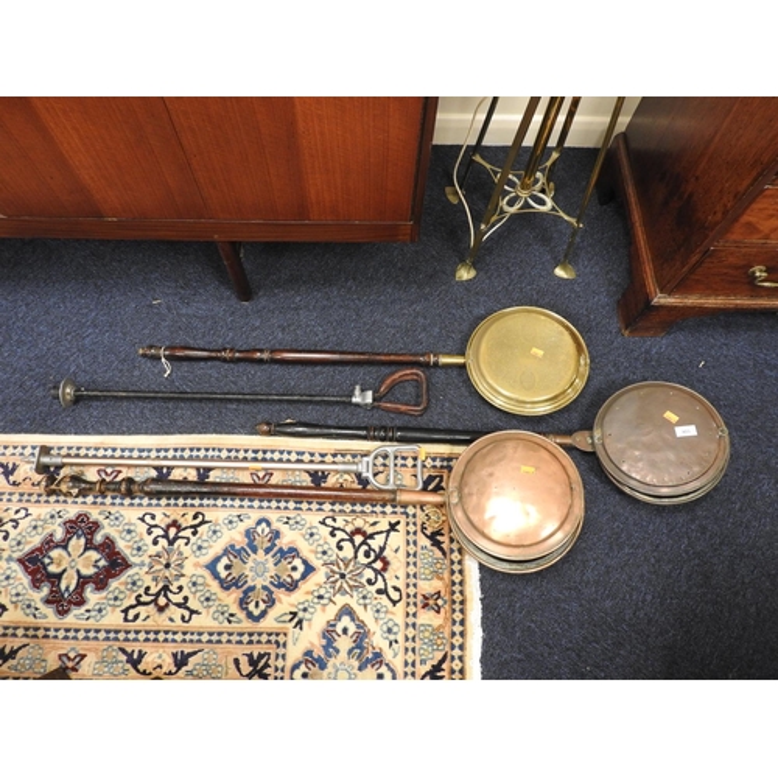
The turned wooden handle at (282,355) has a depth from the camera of 178 cm.
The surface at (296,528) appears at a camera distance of 169 cm.
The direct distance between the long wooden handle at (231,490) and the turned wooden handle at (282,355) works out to 31 cm.
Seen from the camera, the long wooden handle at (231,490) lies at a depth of 166 cm.
